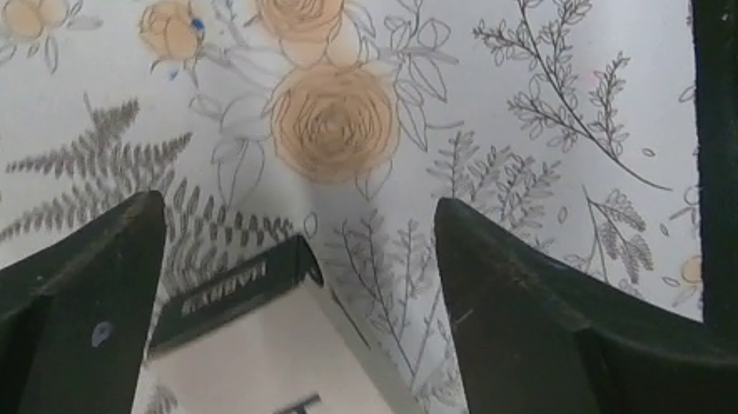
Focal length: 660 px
Relative to my fingertips, how far to the side is the box at [289, 384] in millimeters?

My estimate is 3 millimeters left.

